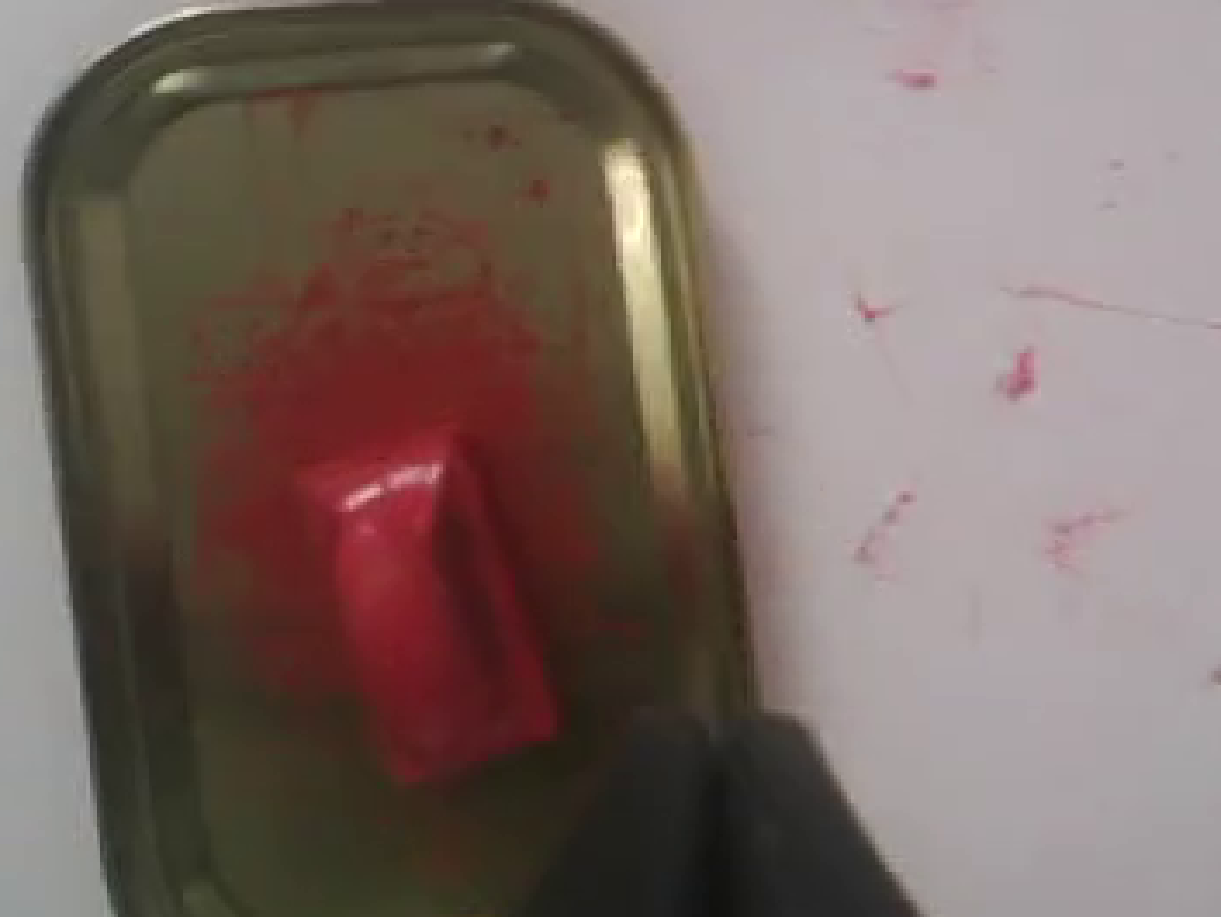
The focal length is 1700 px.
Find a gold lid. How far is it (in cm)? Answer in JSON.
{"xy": [174, 164], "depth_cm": 22.6}
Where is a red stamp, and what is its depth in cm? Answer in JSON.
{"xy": [423, 600], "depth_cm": 20.5}
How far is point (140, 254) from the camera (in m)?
0.23
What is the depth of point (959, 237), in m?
0.25
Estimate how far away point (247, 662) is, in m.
0.23
